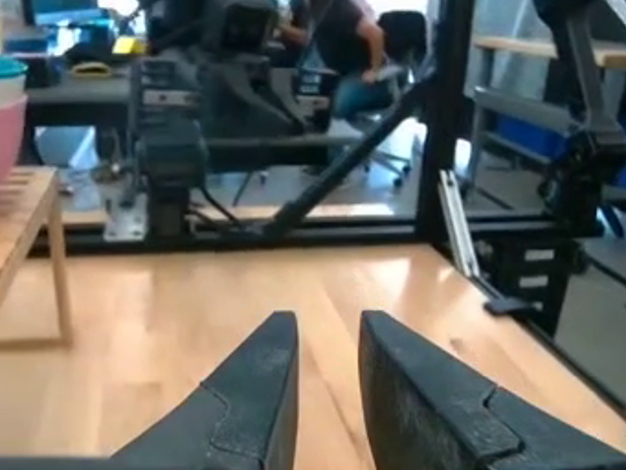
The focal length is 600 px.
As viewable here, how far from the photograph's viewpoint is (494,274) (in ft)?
2.962

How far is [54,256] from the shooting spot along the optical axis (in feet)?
1.714

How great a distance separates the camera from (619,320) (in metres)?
2.648

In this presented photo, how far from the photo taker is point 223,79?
17.67 inches

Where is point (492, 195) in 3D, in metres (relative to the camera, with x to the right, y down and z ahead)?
(1.132, -0.250, 3.835)

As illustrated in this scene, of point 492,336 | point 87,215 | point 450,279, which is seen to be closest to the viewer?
point 492,336

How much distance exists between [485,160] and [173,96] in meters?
3.924

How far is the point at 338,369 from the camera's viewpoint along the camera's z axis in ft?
1.771

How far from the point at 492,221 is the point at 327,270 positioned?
1.038 feet

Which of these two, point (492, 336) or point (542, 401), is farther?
point (492, 336)

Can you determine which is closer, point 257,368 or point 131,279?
point 257,368

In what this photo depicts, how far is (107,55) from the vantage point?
4.067 feet

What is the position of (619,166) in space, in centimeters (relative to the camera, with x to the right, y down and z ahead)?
(44.8, -10.1, 89.6)

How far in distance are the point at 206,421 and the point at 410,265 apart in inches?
28.53

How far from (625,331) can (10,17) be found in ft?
8.263

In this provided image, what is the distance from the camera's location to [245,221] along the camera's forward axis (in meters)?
0.847

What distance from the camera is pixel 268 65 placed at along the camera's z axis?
481 millimetres

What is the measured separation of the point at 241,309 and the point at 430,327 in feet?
0.655

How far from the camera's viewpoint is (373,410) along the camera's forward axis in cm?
9.4

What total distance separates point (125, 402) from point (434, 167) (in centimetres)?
51.8

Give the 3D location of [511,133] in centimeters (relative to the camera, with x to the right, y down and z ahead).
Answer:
(126.0, -65.2, 387.9)

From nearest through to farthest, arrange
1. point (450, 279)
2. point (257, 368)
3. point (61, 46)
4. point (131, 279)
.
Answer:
point (257, 368)
point (131, 279)
point (450, 279)
point (61, 46)

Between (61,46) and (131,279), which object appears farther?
(61,46)
